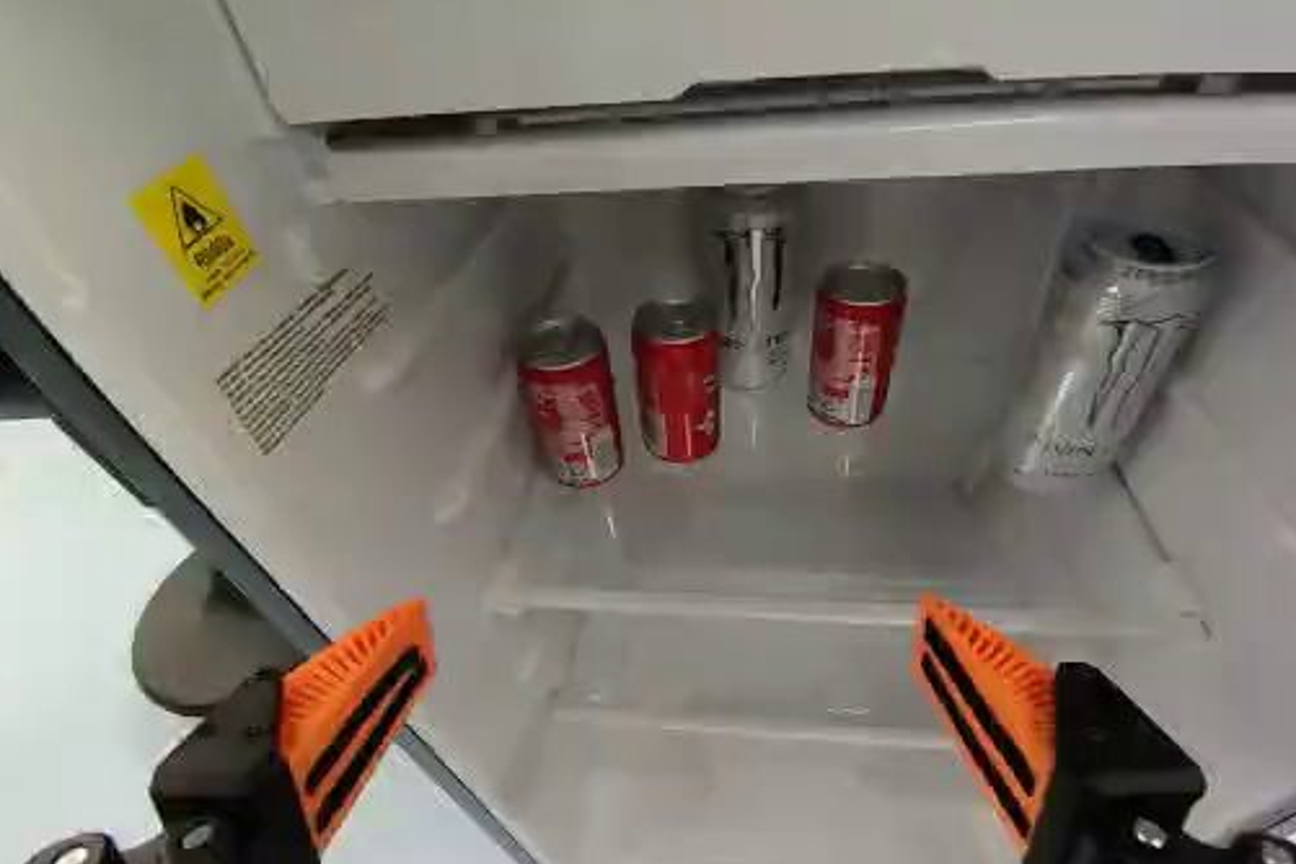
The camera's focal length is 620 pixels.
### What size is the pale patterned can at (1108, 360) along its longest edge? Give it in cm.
14.7 centimeters

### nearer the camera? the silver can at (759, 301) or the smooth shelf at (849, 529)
The silver can

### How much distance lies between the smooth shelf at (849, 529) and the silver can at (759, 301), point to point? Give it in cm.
25.8 centimeters

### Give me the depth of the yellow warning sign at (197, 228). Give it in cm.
17.7 centimeters

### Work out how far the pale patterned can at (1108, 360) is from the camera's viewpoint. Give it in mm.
317 millimeters

